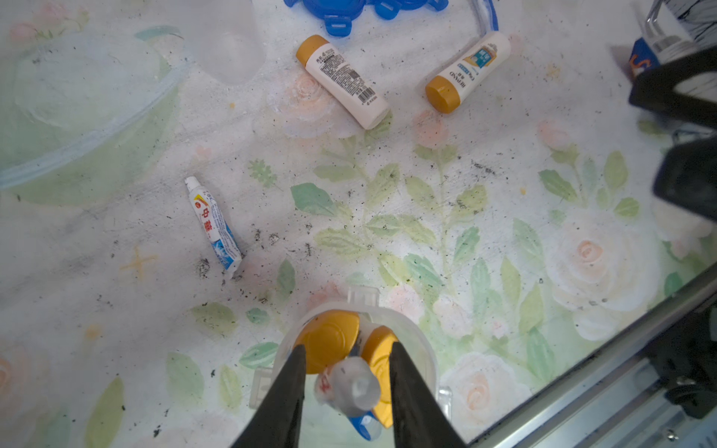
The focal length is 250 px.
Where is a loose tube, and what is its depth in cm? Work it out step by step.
Position in the image: (213, 223)
Endpoints: (190, 176), (236, 269)
Span in the image = √((236 − 190)² + (269 − 176)²) = 104 px
Physical span ≈ 9.7 cm
Depth = focal length × physical span / span in the image = 250 × 9.7 / 104 = 23.3 cm
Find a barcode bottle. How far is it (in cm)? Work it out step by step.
Position in the image: (341, 79)
Endpoints: (303, 41), (380, 121)
Span in the image = √((380 − 303)² + (121 − 41)²) = 111 px
Physical span ≈ 12.4 cm
Depth = focal length × physical span / span in the image = 250 × 12.4 / 111 = 27.9 cm
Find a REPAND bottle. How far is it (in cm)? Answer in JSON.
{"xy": [467, 70], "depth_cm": 29.3}
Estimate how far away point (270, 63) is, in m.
0.300
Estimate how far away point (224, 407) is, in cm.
21.9
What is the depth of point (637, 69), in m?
0.337
